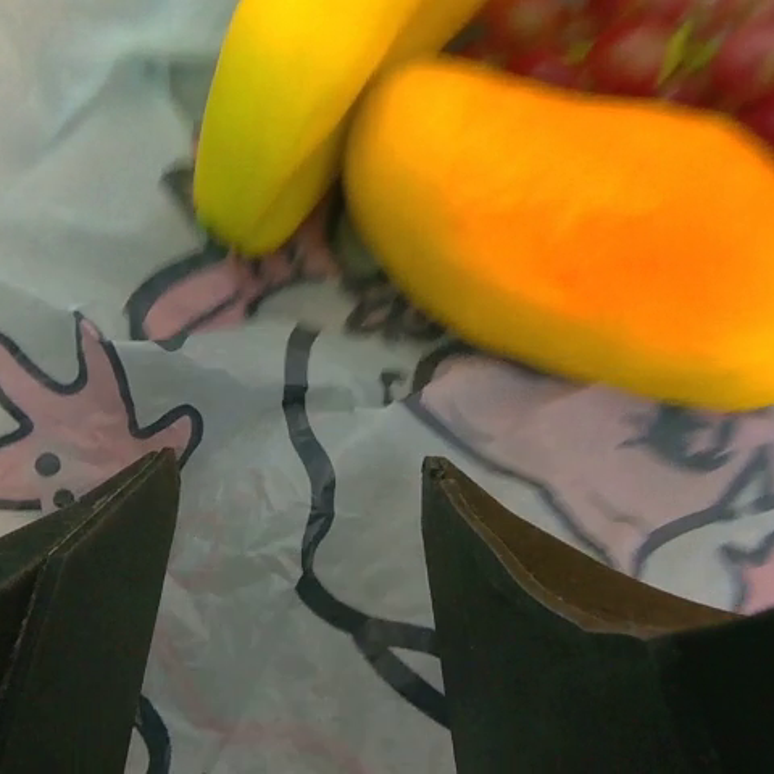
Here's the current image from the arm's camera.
Suppose a toy car drives from the yellow-orange mango straight to the photo's right side. Does it have to cross the middle of the photo?
(1) no (2) yes
(1)
Which side of the banana needs a block so the yellow-orange mango can't slide sideways into it, left or right, from the camera's view?
(1) left (2) right
(2)
